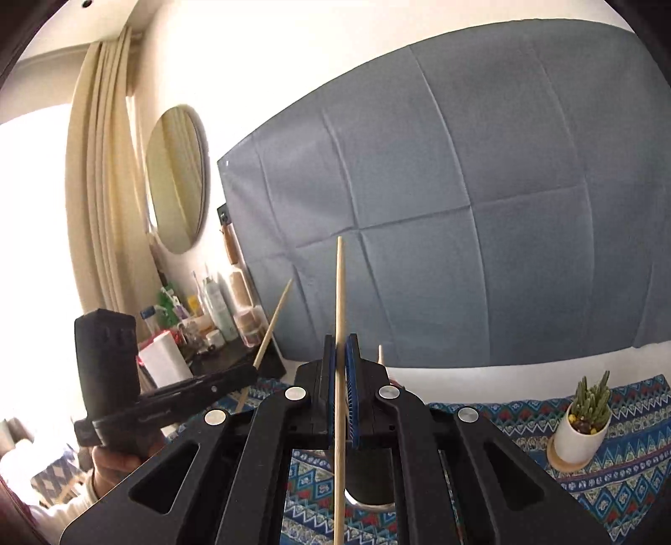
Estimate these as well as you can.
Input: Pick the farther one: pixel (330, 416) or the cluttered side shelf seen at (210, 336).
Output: The cluttered side shelf seen at (210, 336), it's more distant.
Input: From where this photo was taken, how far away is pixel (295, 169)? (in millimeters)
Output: I'd say 509 mm.
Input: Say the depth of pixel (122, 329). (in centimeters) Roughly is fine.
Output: About 17 cm from the camera.
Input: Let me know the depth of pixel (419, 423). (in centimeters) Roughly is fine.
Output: That's 6 cm.
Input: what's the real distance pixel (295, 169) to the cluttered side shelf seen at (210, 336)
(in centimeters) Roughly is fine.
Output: approx 60 cm
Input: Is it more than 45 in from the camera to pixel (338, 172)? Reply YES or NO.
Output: NO
